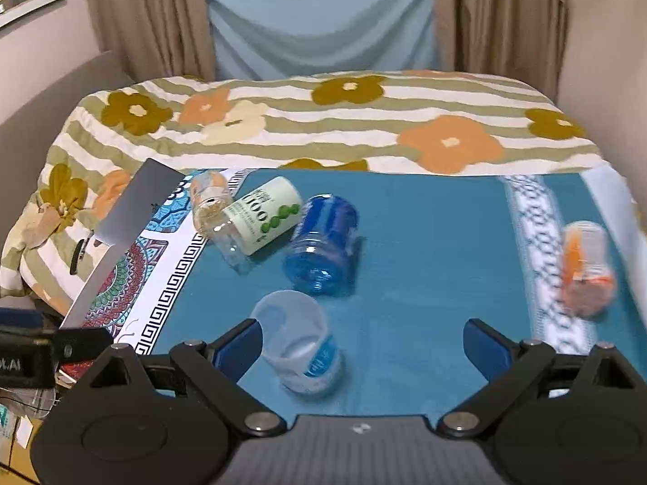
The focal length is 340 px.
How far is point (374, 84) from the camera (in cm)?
107.6
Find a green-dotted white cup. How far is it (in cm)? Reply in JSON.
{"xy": [261, 223], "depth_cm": 35.2}
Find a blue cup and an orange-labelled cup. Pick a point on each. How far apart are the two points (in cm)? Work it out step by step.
Blue cup: pixel (323, 249), depth ≈ 30.1 cm
Orange-labelled cup: pixel (210, 204), depth ≈ 36.7 cm
Offset across the image ≈ 15.1 cm
Depth offset = 36.7 - 30.1 = 6.6 cm
Total distance = sqrt(offset across the image^2 + depth offset^2) = sqrt(15.1^2 + 6.6^2) = 16.5 cm
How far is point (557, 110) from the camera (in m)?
0.95
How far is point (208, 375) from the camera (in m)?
0.07
